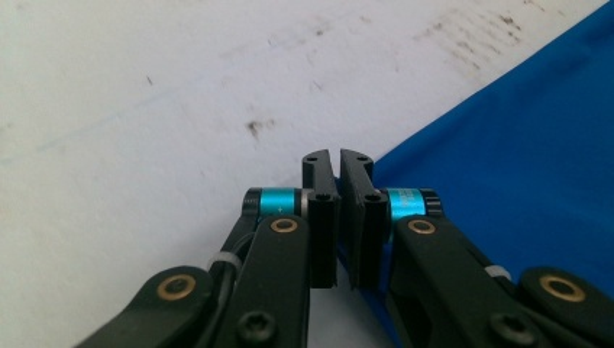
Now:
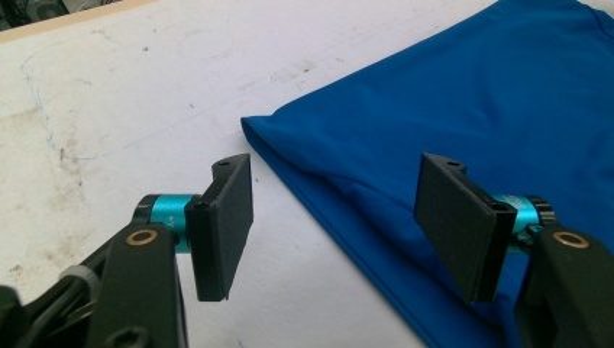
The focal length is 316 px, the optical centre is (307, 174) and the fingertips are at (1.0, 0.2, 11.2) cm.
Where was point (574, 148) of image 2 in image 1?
out of view
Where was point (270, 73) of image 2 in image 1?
[267, 33]
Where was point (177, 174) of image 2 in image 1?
[127, 203]
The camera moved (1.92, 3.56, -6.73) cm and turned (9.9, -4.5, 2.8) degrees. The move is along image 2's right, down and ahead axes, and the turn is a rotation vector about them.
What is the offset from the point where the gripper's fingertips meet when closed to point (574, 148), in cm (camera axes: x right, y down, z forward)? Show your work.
Match in image 1: out of view, so can't triangulate
Depth by eye ≈ 19.9 cm
Right of the camera ≈ 17.0 cm
Down from the camera ≈ -1.6 cm
Offset = (right, down, depth) - fingertips = (17.0, -1.6, 19.9) - (1.0, 0.2, 11.2) = (16.0, -1.8, 8.7) cm
Between the fingers? no
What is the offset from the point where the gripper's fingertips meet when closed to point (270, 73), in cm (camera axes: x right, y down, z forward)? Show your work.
Match in image 1: (267, 33)
Lens distortion: small
Corrected for the turn = (267, 33) rotated by (-9.9, 4.5, -2.8) degrees = (289, 96)
Parallax in y = 96 - 73 = 23 px
Pixels from centre = 96 - 174 = -78 px
Depth = (focal length * move down - pixels from centre * move ahead) / parallax = (316 * 3.56 - (-78) * (-6.73)) / 23 = (1124.96 - 524.94) / 23 = 600.02 / 23 = 26.1 cm
Right of the camera = (x - centre x) * depth / focal length = (270 - 307) * 26.1 / 316 = -3.1 cm
Down from the camera = (y - centre y) * depth / focal length = (73 - 174) * 26.1 / 316 = -8.3 cm
Offset = (right, down, depth) - fingertips = (-3.1, -8.3, 26.1) - (1.0, 0.2, 11.2) = (-4.1, -8.5, 14.9) cm
Between the fingers? no
